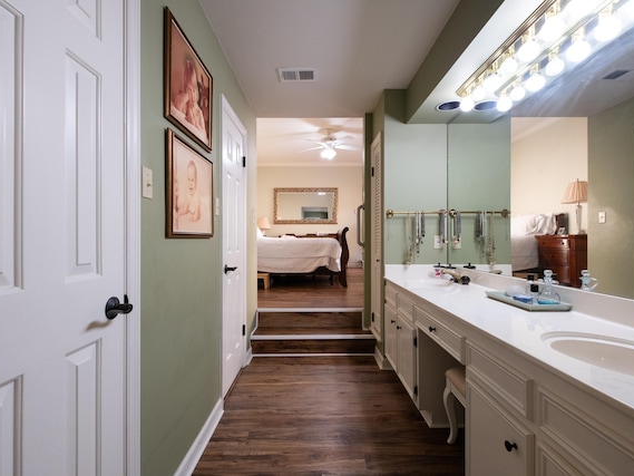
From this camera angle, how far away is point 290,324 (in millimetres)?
3097

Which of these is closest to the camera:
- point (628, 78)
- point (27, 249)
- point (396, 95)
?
point (27, 249)

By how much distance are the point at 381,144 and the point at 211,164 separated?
1.51 meters

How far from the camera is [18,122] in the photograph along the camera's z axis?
0.59 metres

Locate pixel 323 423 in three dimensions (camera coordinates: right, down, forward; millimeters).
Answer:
(40, 1146, 1823)

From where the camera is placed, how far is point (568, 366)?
74 cm

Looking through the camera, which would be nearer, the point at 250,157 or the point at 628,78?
the point at 628,78

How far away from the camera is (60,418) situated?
0.69 metres

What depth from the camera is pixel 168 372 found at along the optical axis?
124 cm

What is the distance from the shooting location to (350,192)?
7.21m

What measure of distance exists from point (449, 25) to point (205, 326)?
2.21 meters

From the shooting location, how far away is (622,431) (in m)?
0.61

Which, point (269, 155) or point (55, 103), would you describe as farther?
point (269, 155)

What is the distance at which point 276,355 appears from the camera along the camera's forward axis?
2.82 m

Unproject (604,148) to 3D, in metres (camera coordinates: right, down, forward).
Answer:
(1.12, -0.35, 1.17)

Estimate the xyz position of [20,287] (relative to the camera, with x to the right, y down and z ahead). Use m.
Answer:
(-0.61, 0.10, 0.59)

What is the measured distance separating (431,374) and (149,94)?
202 cm

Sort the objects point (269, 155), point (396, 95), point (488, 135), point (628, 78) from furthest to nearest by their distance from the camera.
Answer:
point (269, 155) > point (396, 95) > point (488, 135) > point (628, 78)

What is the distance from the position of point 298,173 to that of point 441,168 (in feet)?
16.6

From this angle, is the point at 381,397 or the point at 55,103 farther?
the point at 381,397

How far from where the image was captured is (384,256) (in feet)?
8.17

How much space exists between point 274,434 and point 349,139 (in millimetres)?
4589

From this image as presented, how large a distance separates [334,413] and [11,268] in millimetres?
1877
